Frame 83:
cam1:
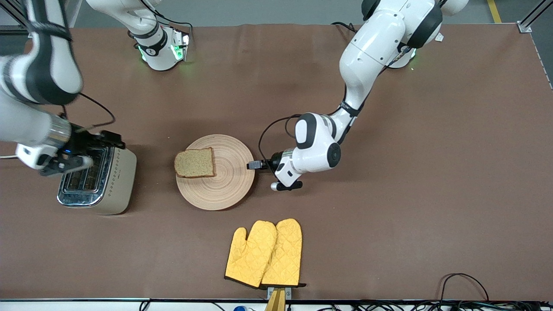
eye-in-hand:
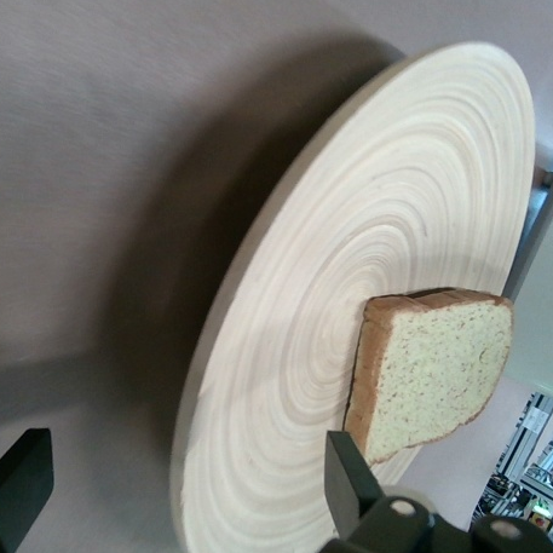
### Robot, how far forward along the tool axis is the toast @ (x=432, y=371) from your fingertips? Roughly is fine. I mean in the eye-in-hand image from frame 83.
About 12 centimetres along the axis.

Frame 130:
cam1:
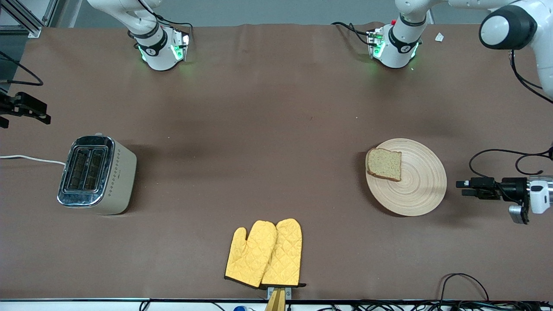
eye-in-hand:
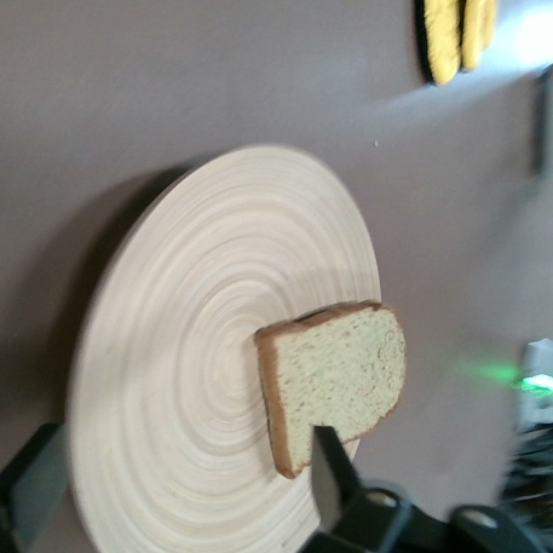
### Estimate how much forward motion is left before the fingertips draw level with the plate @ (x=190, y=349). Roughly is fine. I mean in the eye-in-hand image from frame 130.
14 centimetres more.

